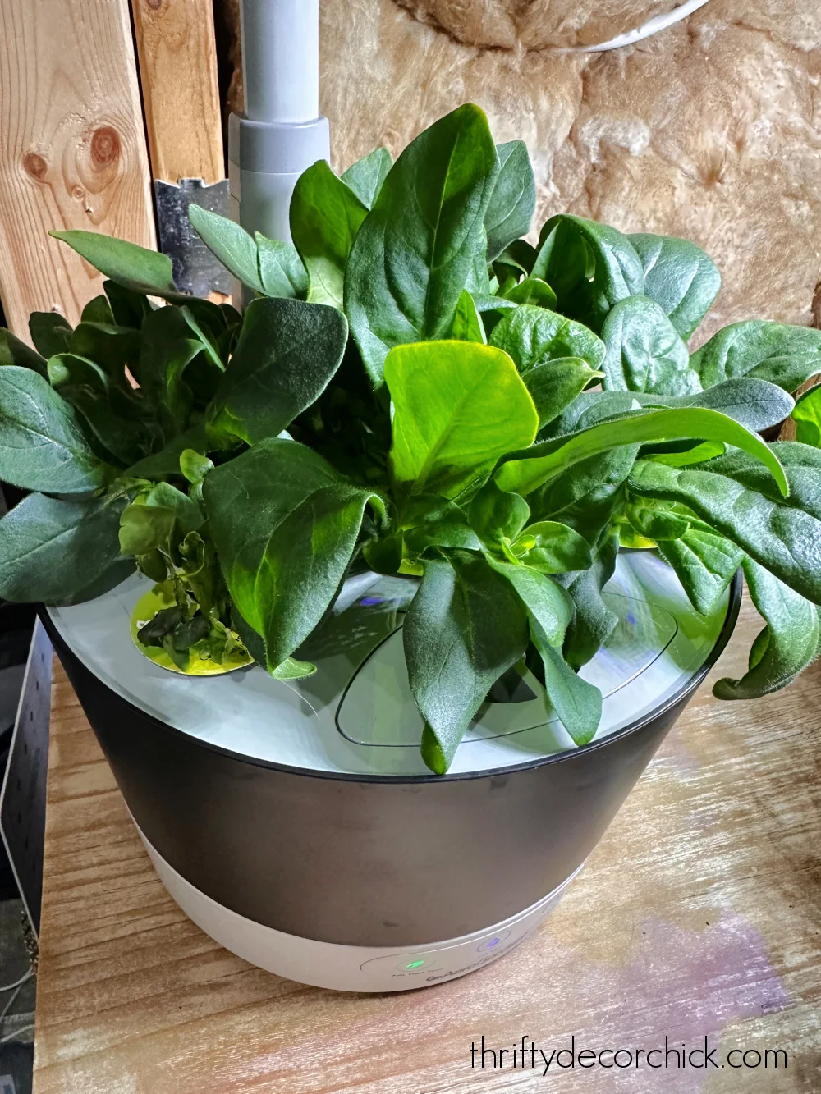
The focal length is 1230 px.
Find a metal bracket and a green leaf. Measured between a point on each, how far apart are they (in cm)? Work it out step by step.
Metal bracket: pixel (185, 236), depth ≈ 74.5 cm
Green leaf: pixel (422, 240), depth ≈ 40.5 cm
Difference across the image ≈ 16.5 cm
Depth difference = 74.5 - 40.5 = 34.0 cm
Distance = sqrt(difference across the image^2 + depth difference^2) = sqrt(16.5^2 + 34.0^2) = 37.8 cm
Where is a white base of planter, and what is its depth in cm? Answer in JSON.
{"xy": [344, 956], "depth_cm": 50.9}
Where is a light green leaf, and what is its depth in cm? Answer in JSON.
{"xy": [634, 433], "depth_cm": 36.7}
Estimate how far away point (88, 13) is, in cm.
63.3
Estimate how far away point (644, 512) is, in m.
0.441
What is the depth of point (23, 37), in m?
0.631
